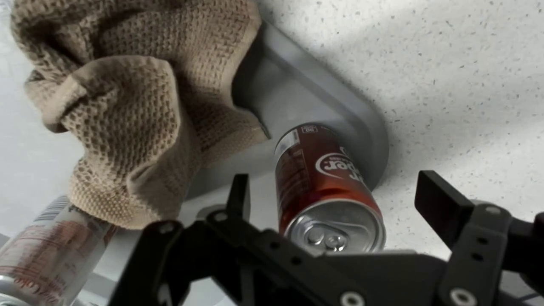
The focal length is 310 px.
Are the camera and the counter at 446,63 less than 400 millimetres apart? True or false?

true

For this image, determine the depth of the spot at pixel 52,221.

216 millimetres

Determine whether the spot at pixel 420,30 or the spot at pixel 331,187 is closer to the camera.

the spot at pixel 331,187

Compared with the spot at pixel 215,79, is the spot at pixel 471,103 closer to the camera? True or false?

false

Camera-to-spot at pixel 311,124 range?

240 millimetres

